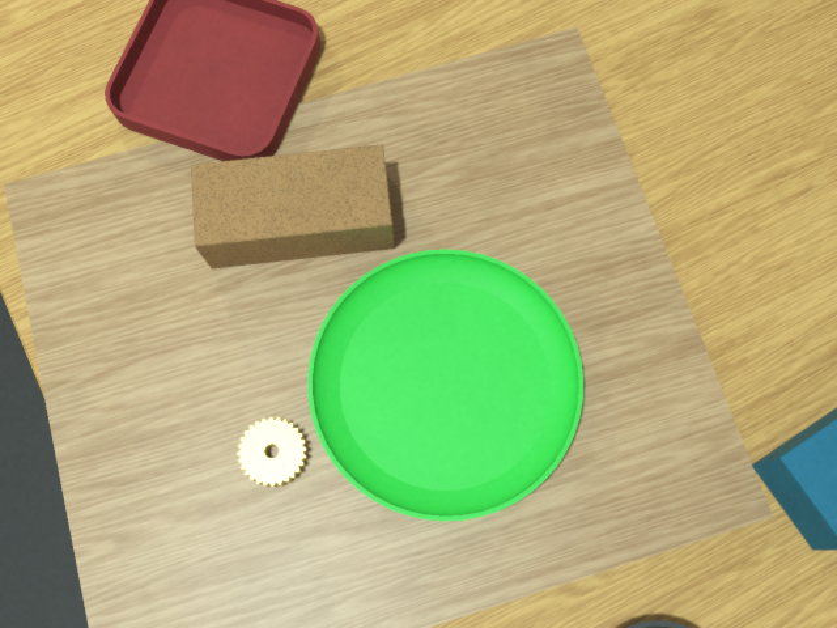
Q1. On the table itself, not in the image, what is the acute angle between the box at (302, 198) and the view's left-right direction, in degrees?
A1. 7 deg

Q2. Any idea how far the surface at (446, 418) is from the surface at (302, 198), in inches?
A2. 7 inches

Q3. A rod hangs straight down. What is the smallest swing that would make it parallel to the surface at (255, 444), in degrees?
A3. 90 deg

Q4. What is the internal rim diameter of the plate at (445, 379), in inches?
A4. 7 inches

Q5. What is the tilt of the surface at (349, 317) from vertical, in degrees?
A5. 61 deg

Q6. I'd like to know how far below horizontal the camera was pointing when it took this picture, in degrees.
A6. 75 deg

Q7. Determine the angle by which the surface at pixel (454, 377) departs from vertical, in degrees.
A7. 90 deg

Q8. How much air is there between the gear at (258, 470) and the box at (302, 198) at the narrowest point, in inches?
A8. 4 inches

